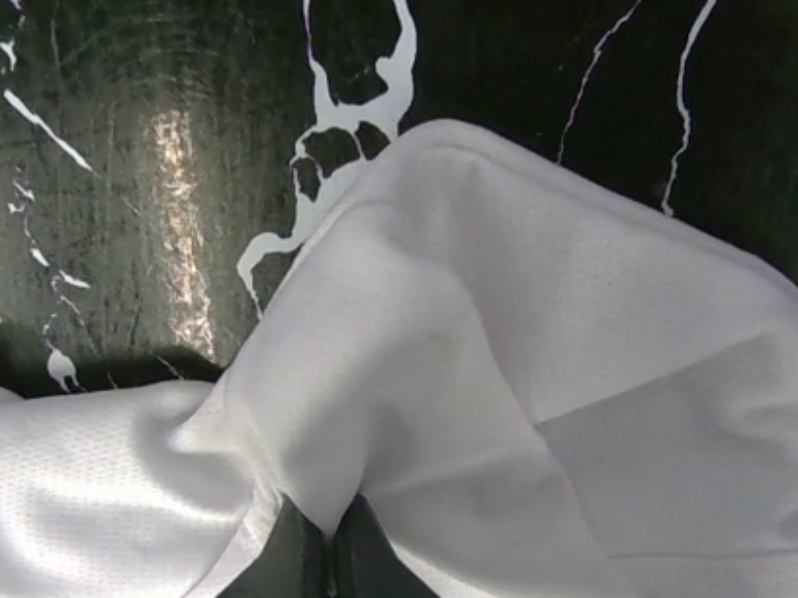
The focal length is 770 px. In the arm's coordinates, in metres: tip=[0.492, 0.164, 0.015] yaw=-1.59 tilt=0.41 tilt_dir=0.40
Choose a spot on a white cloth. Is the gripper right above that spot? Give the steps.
White cloth: at (564, 391)
Where the gripper would land: (334, 499)
Error right in the picture ≈ 0.039 m
Error up in the picture ≈ 0.033 m
Picture right, in the arm's axes = (cos(yaw), sin(yaw)) = (cos(-1.59), sin(-1.59)) = (-0.019, -1.000)
Picture up, in the arm's axes = (-sin(yaw), cos(yaw)) = (1.000, -0.019)
Move = error right × picture right + error up × picture up = 0.039 × (-0.019, -1.000) + 0.033 × (1.000, -0.019) = (0.032, -0.040) m
Goal = tip + move = (0.492, 0.164) + (0.032, -0.040) = (0.524, 0.124) m
Distance to move = √(0.032² + (-0.040)²) = 0.051 m
Lined up (within 0.02 m)? 0.051 ≥ 0.02, so no
